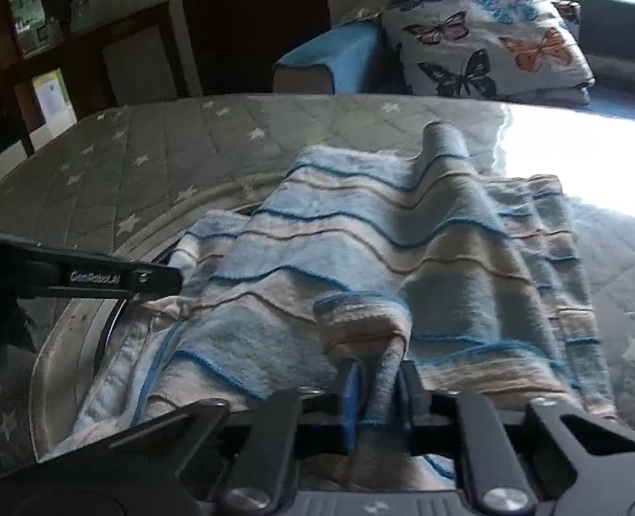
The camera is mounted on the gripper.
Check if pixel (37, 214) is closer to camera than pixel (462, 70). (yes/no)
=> Yes
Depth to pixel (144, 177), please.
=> About 44.0 cm from the camera.
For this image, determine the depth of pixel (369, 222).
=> 26.6 cm.
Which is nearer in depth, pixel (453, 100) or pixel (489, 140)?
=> Pixel (489, 140) is closer to the camera.
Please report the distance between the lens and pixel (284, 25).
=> Maybe 208.0 cm.
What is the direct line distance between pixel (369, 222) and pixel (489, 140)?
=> Roughly 19.0 cm in a straight line.
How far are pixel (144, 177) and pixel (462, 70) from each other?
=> It comes to 112.8 cm.
